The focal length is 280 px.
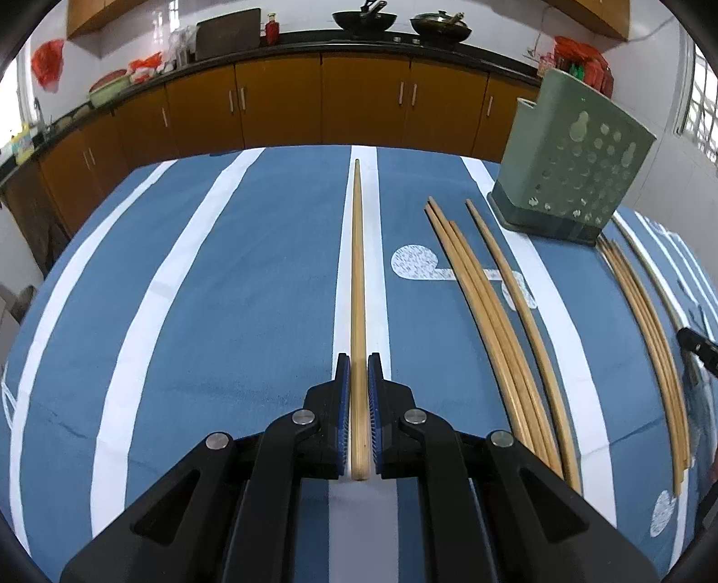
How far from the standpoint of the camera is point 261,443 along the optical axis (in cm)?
6.2

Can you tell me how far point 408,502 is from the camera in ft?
0.30

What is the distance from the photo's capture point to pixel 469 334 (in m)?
0.15

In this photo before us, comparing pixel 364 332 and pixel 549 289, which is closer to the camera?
pixel 364 332

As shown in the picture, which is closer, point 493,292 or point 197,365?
point 197,365

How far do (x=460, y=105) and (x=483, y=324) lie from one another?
1338 millimetres

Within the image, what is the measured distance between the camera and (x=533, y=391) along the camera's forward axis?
0.393 ft

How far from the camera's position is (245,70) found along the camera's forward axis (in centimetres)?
85.7

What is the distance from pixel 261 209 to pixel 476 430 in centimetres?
21.3

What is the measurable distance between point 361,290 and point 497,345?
83 millimetres

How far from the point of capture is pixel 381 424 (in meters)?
0.07

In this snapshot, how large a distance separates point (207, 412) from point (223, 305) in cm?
6.4

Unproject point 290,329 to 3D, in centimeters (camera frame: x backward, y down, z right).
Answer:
(-14.4, 2.0, -3.6)

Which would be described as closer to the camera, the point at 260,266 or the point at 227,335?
the point at 227,335

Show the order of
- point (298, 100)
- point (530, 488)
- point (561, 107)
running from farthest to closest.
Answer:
point (298, 100), point (561, 107), point (530, 488)

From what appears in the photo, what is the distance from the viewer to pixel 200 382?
0.392 ft

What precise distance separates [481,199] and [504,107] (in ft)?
4.24

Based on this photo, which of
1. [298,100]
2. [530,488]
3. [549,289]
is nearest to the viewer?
[530,488]

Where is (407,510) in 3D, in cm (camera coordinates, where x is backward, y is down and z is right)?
(-8.9, 9.1, 2.0)

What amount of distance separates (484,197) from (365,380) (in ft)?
0.72

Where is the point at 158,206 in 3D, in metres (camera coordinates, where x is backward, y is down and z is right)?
(-0.218, -0.085, -0.200)

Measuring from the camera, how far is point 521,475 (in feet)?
0.17

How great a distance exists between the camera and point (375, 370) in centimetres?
10.8
